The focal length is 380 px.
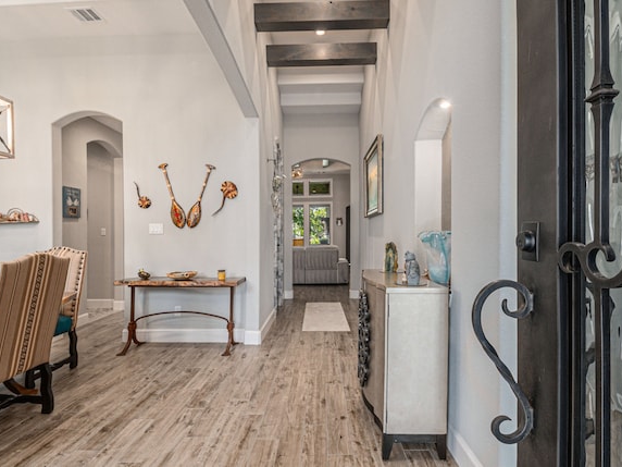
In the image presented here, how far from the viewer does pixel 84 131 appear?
5222 mm

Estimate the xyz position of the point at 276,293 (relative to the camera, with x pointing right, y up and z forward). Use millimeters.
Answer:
(-512, -889, 5579)

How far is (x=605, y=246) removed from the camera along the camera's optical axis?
0.51 meters

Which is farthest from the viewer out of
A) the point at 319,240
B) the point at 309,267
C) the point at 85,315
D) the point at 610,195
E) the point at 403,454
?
the point at 319,240

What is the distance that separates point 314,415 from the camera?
2384mm

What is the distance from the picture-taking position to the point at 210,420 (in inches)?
91.2

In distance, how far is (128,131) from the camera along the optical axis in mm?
4084

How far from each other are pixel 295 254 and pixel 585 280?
823 cm

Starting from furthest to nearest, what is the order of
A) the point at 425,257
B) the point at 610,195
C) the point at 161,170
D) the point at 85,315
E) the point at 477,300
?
the point at 85,315 → the point at 161,170 → the point at 425,257 → the point at 477,300 → the point at 610,195

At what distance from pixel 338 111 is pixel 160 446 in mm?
5744

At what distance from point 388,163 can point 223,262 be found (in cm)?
203

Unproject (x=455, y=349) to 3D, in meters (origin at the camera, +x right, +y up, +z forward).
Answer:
(0.73, -0.59, 1.92)

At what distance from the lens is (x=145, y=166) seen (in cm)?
408

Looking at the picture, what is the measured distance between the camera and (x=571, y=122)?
0.56m

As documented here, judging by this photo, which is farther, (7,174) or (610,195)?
(7,174)

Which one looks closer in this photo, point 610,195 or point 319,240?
point 610,195

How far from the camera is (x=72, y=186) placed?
5.08 m

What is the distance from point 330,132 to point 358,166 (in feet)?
2.60

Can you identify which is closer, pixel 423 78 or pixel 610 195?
pixel 610 195

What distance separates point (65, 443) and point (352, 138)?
231 inches

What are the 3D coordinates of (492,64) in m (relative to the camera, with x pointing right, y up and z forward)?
(0.71, 0.66, 1.48)

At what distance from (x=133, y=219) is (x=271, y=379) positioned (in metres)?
2.36

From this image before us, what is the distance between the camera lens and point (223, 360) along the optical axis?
136 inches
